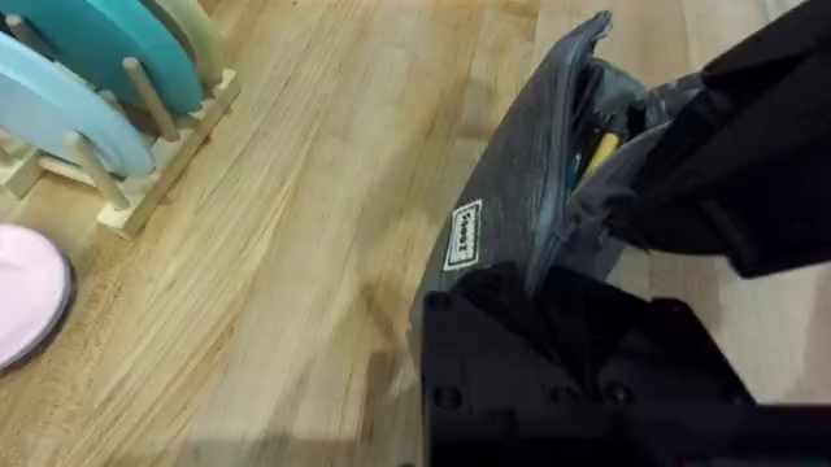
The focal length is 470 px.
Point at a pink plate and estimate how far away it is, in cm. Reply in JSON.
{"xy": [35, 279], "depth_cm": 23.0}
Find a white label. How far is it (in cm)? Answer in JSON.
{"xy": [462, 245], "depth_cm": 21.8}
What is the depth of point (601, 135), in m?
0.28
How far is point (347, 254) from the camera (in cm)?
27.3
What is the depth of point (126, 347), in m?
0.23
